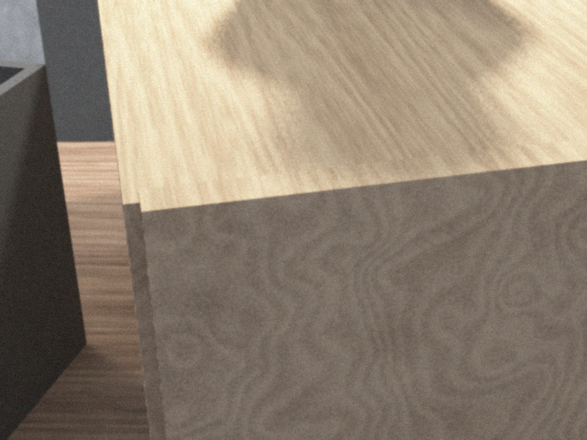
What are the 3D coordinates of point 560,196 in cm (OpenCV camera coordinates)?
(5.9, -0.5, 23.3)

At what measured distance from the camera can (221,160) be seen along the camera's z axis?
0.775 feet

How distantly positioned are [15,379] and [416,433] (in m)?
0.333

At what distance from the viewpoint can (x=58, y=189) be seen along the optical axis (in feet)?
1.836

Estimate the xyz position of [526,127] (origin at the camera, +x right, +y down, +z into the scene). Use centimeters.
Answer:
(5.4, -2.1, 24.7)

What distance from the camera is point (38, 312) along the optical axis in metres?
0.555

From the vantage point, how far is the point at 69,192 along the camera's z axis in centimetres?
78.7

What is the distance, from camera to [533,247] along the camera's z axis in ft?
0.780

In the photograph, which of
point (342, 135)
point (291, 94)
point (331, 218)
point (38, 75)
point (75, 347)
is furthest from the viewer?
point (75, 347)

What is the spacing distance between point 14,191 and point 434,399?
32.0 centimetres

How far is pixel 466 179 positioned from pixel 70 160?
646 millimetres

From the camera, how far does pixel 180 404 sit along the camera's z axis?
23.9 cm

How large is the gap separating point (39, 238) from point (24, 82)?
0.272 feet

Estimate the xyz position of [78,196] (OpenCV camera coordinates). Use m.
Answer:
(-0.158, -0.017, 0.780)

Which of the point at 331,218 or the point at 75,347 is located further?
the point at 75,347

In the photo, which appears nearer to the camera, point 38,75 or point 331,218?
point 331,218

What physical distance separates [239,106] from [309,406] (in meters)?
0.076

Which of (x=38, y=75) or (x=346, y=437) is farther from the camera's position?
(x=38, y=75)

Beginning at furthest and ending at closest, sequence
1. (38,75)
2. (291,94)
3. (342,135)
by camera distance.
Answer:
1. (38,75)
2. (291,94)
3. (342,135)

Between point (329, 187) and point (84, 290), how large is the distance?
1.531 feet

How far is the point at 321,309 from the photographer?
0.234 metres

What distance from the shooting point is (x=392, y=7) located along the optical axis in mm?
332

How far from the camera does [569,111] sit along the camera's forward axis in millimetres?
255
